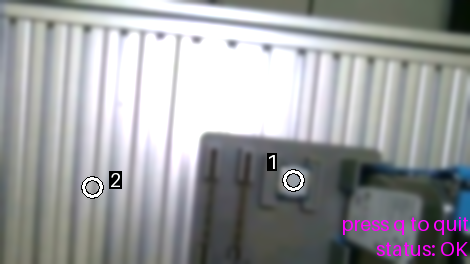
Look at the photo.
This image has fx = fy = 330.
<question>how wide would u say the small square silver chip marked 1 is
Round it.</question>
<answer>0.03 meters.</answer>
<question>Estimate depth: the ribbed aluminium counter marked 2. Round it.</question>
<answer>0.37 meters.</answer>
